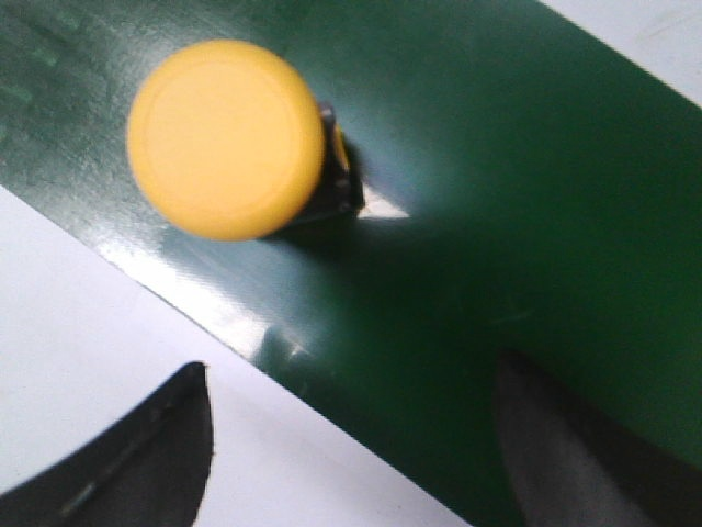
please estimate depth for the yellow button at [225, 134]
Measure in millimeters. The yellow button at [225, 134] sits about 94 mm away.
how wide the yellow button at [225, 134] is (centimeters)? The yellow button at [225, 134]: about 3 cm.
